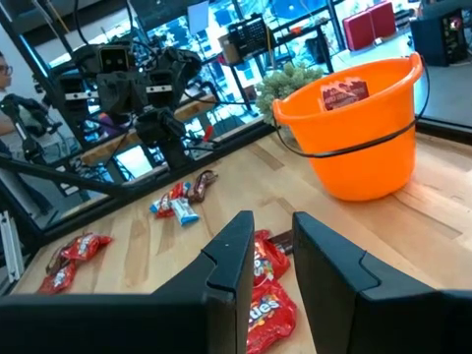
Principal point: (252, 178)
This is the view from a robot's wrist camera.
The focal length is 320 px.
Query: Please provide the x, y, z coordinates, in centimetres, of the red packet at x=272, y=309 in a frame centered at the closed fingertips of the gripper and aligned with the camera (x right, y down, z forward).
Result: (1.0, 10.5, 18.5)
